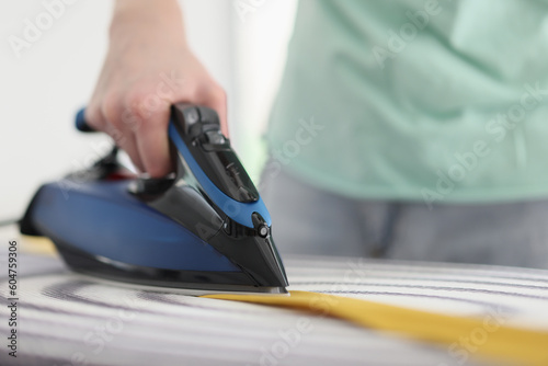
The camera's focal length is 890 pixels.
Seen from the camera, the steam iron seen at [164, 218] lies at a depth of 0.808m.
